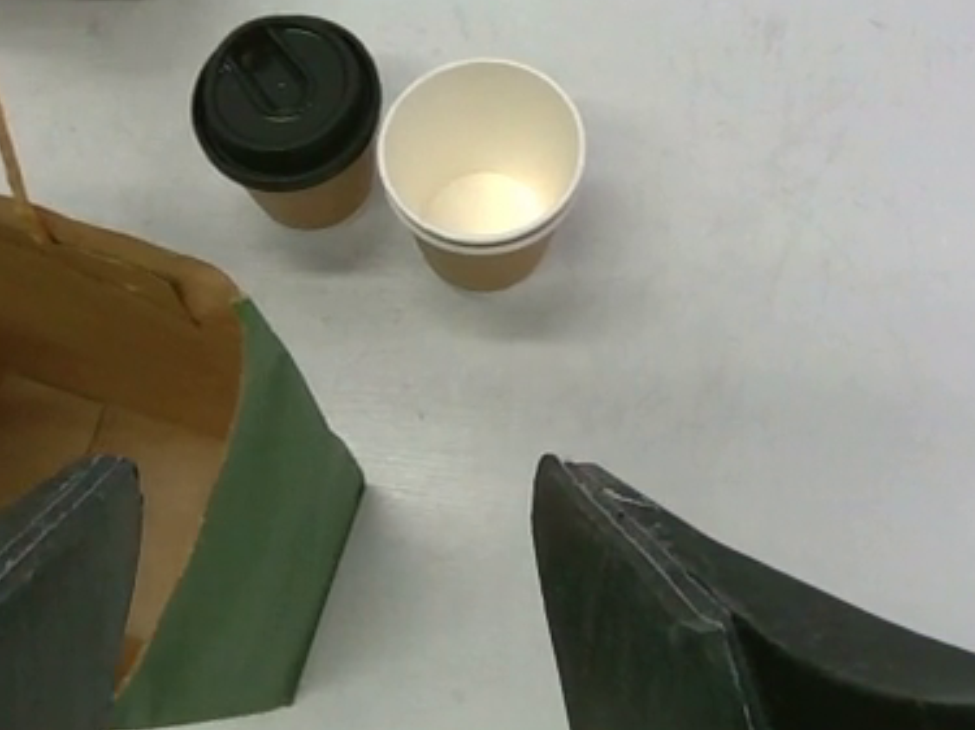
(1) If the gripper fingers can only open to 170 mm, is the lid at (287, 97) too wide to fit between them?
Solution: No
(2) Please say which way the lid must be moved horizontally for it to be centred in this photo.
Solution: right
